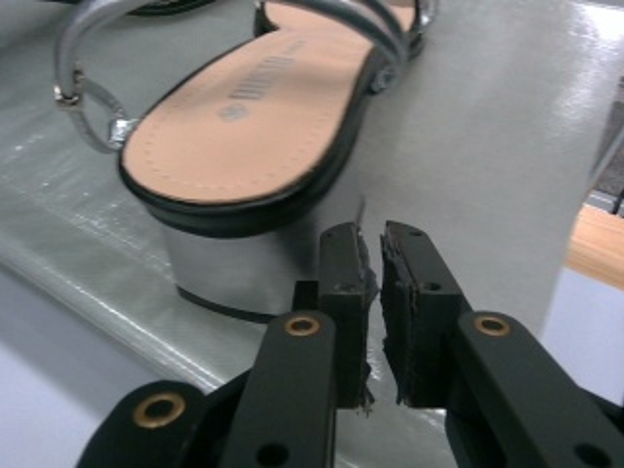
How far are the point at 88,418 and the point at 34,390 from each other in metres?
0.051

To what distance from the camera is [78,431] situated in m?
0.297

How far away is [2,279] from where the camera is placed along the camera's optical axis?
37.6 cm

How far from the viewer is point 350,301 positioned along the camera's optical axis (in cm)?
7.9

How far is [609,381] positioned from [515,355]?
0.277 m

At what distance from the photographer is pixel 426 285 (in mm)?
80

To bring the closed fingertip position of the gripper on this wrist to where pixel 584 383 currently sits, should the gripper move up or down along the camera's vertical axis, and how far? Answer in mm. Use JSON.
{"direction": "down", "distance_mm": 93}

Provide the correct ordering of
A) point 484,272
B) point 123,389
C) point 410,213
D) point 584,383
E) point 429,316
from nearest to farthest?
point 429,316 → point 484,272 → point 410,213 → point 584,383 → point 123,389

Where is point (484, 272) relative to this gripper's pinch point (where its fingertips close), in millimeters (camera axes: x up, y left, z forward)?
(-11, -66, 83)

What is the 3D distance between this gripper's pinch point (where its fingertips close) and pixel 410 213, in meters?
0.114

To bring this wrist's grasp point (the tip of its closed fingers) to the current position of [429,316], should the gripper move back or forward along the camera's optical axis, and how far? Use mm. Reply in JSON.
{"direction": "back", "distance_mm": 35}

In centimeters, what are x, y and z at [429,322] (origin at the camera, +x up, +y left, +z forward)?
(-1.6, -2.2, 7.7)

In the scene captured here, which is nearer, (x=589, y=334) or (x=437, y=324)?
(x=437, y=324)

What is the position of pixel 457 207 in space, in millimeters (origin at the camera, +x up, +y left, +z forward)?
(14, -76, 217)

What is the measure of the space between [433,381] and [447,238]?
0.448ft

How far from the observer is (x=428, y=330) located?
0.078 meters

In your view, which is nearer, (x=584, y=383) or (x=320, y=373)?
(x=320, y=373)

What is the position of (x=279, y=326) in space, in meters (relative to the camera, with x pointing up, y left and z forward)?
(-0.016, 0.005, 0.072)

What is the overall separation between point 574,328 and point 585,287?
0.036 meters

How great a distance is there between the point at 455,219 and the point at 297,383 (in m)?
0.174

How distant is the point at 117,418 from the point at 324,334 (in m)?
0.031

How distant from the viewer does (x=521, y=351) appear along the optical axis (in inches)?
2.51

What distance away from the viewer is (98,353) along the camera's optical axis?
0.326 metres

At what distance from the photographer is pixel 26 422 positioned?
305 millimetres

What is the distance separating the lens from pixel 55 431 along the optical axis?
0.299 metres

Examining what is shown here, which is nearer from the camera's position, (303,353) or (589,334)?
(303,353)

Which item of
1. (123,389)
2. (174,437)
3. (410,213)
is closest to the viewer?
(174,437)
